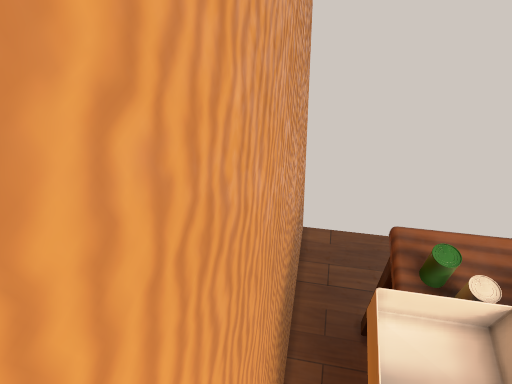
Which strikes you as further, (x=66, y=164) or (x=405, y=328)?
(x=405, y=328)

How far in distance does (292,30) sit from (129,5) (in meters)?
0.564

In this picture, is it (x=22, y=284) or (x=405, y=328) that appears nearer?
(x=22, y=284)

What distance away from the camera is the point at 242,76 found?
0.989ft

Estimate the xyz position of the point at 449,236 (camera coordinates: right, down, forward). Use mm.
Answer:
(588, 135, 1016)

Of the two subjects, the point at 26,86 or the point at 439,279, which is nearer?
the point at 26,86

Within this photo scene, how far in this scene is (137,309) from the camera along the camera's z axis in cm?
15.5

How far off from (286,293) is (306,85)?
2.360 ft

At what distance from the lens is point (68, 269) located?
0.109m

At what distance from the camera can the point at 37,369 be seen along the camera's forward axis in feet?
0.327

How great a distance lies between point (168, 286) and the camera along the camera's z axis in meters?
0.186

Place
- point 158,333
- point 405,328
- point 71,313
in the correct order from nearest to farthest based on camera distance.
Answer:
point 71,313, point 158,333, point 405,328

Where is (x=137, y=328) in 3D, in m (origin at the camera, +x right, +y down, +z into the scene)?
(-0.056, 0.064, 0.157)

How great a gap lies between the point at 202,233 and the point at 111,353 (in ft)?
0.348

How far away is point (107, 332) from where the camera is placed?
0.437 feet

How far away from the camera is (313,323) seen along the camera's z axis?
1.661 meters

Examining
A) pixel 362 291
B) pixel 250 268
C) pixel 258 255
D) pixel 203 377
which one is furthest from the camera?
pixel 362 291

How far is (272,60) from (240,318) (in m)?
0.332

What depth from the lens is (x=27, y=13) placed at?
86mm

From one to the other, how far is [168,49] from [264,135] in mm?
284

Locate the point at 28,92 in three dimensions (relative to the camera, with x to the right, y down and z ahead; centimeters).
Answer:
(-6.0, -2.6, 8.8)

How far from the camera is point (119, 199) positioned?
0.133 m

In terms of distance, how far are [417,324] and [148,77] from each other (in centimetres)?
93.0
